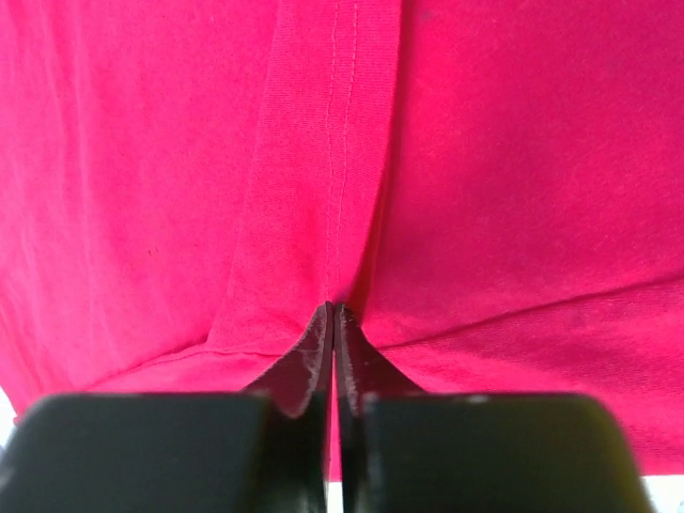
Measured from the camera, the farther of pixel [490, 314] and pixel [66, 336] is pixel [66, 336].
The Euclidean distance from pixel [261, 129] to pixel [66, 336] measures 26.6 centimeters.
The z-distance from the camera to pixel [261, 129] is 15.0 centimeters.
In terms of distance to the camera, between pixel [306, 143] and pixel [104, 227] the larger belongs to pixel [104, 227].
Between pixel [281, 64] and pixel [525, 197], the one that lies farther from the camera is pixel [281, 64].
Straight-line distance, pixel [490, 314] to pixel [306, 143]: 8.4 centimeters.
